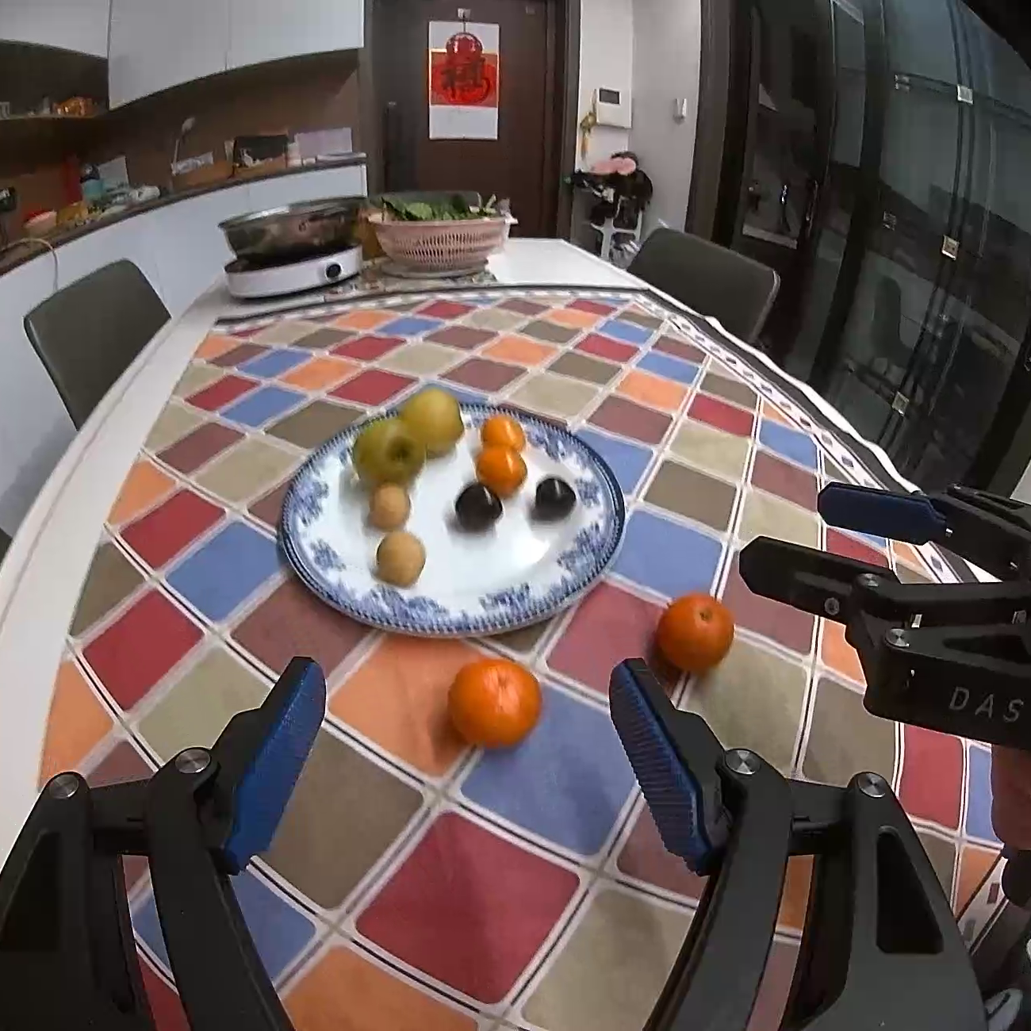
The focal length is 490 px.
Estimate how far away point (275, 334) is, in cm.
56.9
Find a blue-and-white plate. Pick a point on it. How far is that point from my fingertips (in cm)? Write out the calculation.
Where the fingertips would meet: pixel (466, 666), depth: about 13.1 cm
Blue-and-white plate: pixel (514, 574), depth: about 27.2 cm
Ahead = object depth - fingertip depth = 27.2 - 13.1 = 14.1 cm
Right of the fingertips: about 2.7 cm
Down from the fingertips: about -1.5 cm
Straight-line distance = sqrt(ahead^2 + right^2 + down^2) = sqrt(14.1^2 + 2.7^2 + (-1.5)^2) = 14.4 cm
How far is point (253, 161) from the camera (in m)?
1.368
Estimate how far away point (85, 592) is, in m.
0.259
